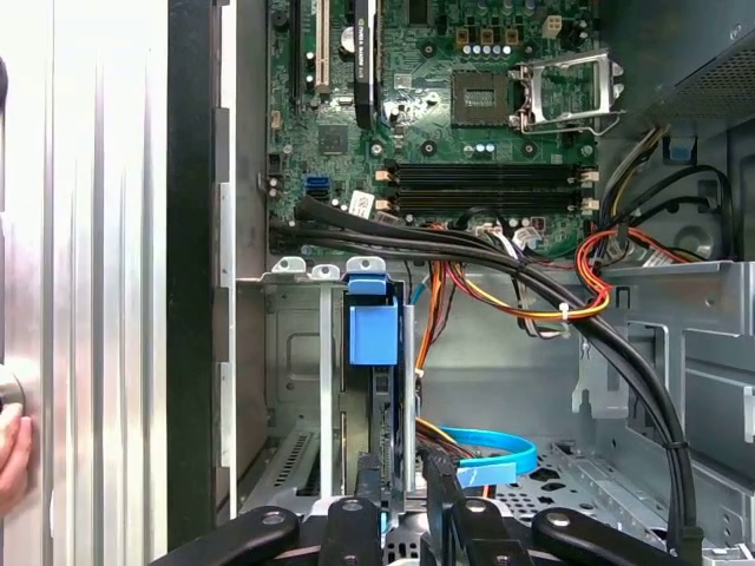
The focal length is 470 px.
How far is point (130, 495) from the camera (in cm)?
36.4
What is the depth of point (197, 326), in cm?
19.1
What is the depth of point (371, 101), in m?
0.28
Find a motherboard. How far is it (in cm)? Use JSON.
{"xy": [399, 123], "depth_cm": 35.0}
